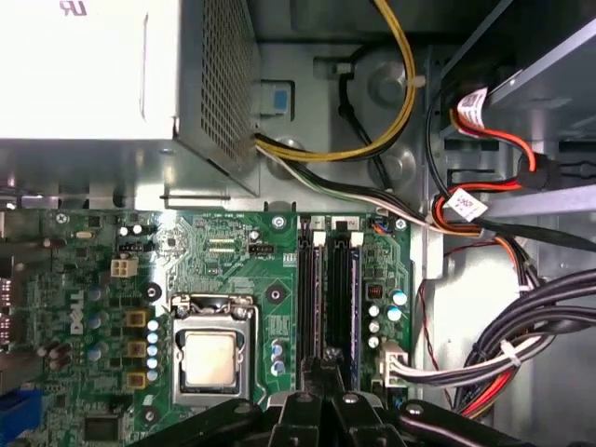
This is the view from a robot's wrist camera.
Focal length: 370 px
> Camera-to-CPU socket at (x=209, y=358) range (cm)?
about 22 cm
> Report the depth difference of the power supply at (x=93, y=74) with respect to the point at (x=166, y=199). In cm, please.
about -15 cm
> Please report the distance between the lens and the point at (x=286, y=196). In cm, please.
about 23 cm
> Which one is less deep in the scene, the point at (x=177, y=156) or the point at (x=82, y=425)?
the point at (x=177, y=156)
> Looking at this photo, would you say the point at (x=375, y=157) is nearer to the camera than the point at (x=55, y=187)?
no
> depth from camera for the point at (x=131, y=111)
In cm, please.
about 8 cm
